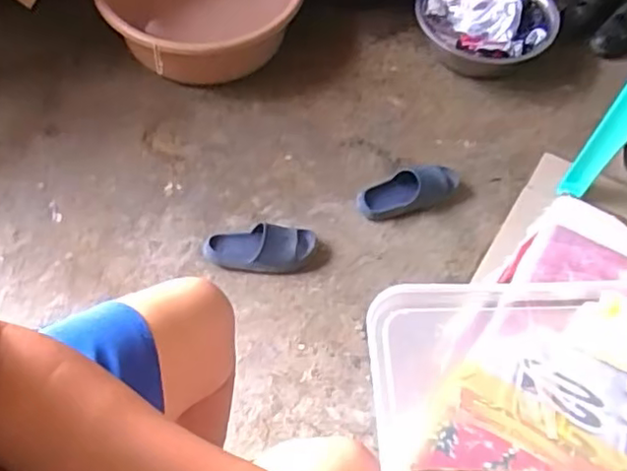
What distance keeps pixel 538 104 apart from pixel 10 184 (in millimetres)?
1490

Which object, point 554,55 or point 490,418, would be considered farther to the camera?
point 554,55

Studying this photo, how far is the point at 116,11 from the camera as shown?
5.636 feet

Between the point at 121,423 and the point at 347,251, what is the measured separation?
122.7 cm

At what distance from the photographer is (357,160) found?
69.67 inches

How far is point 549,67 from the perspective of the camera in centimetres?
200.8

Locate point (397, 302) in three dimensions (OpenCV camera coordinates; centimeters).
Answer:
(8.3, 6.8, 61.8)

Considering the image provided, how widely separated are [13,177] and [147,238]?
395mm

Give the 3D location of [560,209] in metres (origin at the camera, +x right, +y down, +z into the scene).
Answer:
(0.269, -0.024, 0.700)

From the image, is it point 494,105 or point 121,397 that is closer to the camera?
point 121,397

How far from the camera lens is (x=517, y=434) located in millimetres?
556

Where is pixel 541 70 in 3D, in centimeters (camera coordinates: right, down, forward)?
(68.9, -48.2, 201.5)

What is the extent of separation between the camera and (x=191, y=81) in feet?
5.95

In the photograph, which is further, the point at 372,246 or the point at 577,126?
the point at 577,126

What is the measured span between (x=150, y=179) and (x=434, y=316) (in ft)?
3.79

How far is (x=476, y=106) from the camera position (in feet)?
6.17

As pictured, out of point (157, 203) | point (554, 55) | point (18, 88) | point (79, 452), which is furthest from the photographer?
point (554, 55)

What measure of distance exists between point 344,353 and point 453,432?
2.840 ft

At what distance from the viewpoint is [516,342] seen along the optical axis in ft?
2.01

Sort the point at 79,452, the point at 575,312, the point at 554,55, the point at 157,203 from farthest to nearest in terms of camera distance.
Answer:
the point at 554,55 → the point at 157,203 → the point at 575,312 → the point at 79,452

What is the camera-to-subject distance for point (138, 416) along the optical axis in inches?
14.21

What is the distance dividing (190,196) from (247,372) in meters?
0.52

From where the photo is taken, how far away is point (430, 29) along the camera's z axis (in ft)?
6.29
